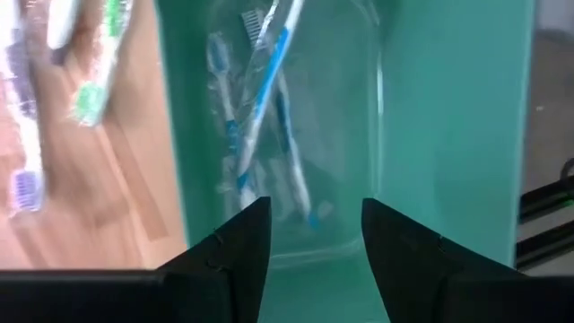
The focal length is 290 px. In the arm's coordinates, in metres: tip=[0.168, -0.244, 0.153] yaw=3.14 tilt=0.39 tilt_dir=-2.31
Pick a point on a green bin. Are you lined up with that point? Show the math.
Green bin: at (455, 41)
Going straight down, the gripper lands at: (256, 175)
Offset right in the picture ≈ 0.122 m
Offset up in the picture ≈ 0.095 m
Picture right, in the arm's axes = (cos(yaw), sin(yaw)) = (cos(3.14), sin(3.14)) = (-1.000, 0.002)
Picture up, in the arm's axes = (-sin(yaw), cos(yaw)) = (-0.002, -1.000)
Move = offset right × picture right + offset up × picture up = 0.122 × (-1.000, 0.002) + 0.095 × (-0.002, -1.000) = (-0.122, -0.095) m
New position = tip + move = (0.168, -0.244) + (-0.122, -0.095) = (0.046, -0.339) m
Distance to move = √((-0.122)² + (-0.095)²) = 0.155 m
Lined up (within 0.02 m)? 0.155 ≥ 0.02, so no
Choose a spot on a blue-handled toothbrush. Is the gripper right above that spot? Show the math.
Blue-handled toothbrush: at (252, 17)
Going straight down, the gripper lands at: (256, 175)
Offset right in the picture ≈ -0.004 m
Offset up in the picture ≈ 0.128 m
Picture right, in the arm's axes = (cos(yaw), sin(yaw)) = (cos(3.14), sin(3.14)) = (-1.000, 0.002)
Picture up, in the arm's axes = (-sin(yaw), cos(yaw)) = (-0.002, -1.000)
Move = offset right × picture right + offset up × picture up = -0.004 × (-1.000, 0.002) + 0.128 × (-0.002, -1.000) = (0.004, -0.128) m
New position = tip + move = (0.168, -0.244) + (0.004, -0.128) = (0.172, -0.372) m
Distance to move = √(0.004² + (-0.128)²) = 0.128 m
Lined up (within 0.02 m)? 0.128 ≥ 0.02, so no
